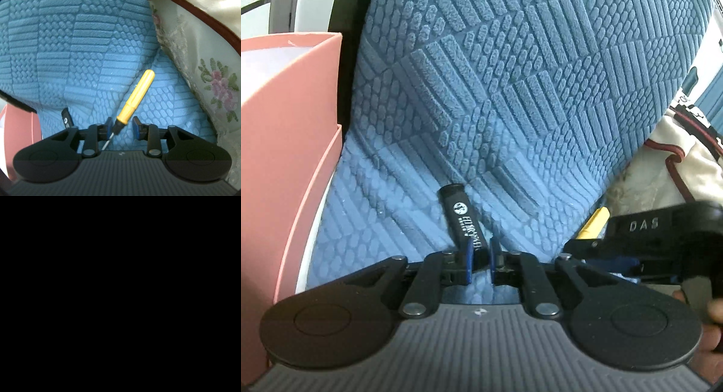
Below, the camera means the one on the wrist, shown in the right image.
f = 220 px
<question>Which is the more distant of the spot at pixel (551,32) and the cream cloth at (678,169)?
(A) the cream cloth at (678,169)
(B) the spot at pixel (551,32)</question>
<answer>(A) the cream cloth at (678,169)</answer>
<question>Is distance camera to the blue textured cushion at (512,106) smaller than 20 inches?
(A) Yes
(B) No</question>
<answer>(A) Yes</answer>
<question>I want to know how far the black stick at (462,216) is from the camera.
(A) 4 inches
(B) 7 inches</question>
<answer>(B) 7 inches</answer>
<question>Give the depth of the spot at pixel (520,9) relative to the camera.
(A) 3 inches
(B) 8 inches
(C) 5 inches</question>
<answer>(C) 5 inches</answer>
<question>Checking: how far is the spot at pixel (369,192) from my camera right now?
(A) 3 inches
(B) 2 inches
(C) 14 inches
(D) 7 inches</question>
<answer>(D) 7 inches</answer>
